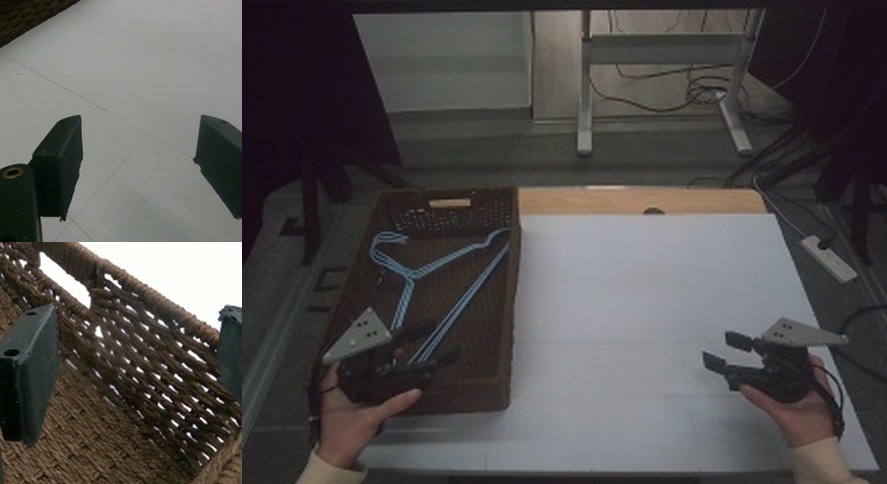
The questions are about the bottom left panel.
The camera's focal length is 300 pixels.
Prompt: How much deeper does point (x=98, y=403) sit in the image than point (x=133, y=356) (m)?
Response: approximately 0.038 m

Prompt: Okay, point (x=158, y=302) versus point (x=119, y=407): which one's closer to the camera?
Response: point (x=158, y=302)

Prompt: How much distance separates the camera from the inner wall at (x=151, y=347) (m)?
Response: approximately 0.205 m

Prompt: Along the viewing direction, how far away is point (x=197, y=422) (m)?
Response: approximately 0.203 m

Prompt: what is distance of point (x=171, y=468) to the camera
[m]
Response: approximately 0.228 m

